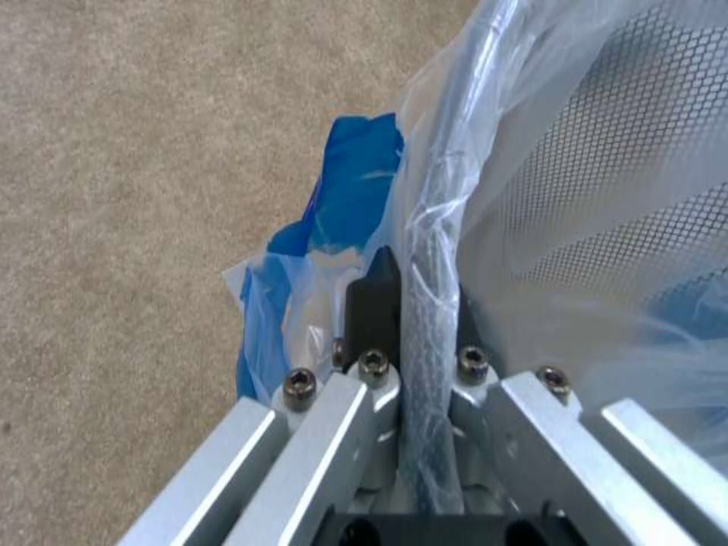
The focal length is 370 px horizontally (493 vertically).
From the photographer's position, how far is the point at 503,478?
8.8cm

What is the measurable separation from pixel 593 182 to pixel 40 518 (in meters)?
0.459

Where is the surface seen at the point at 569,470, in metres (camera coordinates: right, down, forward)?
(0.037, 0.027, 0.066)

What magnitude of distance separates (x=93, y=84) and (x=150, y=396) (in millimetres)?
290

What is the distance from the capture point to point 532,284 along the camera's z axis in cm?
22.9

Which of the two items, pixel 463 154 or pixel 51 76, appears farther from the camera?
pixel 51 76

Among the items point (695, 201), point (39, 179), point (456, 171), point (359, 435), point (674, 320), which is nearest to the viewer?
point (359, 435)

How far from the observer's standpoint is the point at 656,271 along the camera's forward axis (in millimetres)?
202

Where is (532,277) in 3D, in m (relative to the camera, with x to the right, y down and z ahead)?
(0.105, 0.002, 0.228)

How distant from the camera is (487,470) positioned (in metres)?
0.096

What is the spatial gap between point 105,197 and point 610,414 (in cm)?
47.5

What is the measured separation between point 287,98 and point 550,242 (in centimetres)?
40.1

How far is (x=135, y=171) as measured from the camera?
1.374ft

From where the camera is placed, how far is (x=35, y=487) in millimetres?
316

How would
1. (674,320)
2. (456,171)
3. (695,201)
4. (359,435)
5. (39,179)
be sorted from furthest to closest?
(39,179)
(674,320)
(695,201)
(456,171)
(359,435)

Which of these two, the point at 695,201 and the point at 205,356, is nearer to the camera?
the point at 695,201

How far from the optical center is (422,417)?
9.7 centimetres

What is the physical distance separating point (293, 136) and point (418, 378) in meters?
0.441

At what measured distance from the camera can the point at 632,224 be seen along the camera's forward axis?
7.80 inches

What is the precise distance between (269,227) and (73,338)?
21.3cm

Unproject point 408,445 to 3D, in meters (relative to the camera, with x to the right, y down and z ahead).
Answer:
(0.012, 0.035, 0.099)

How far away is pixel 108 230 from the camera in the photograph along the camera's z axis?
1.289 feet

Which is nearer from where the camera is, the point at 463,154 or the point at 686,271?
the point at 463,154
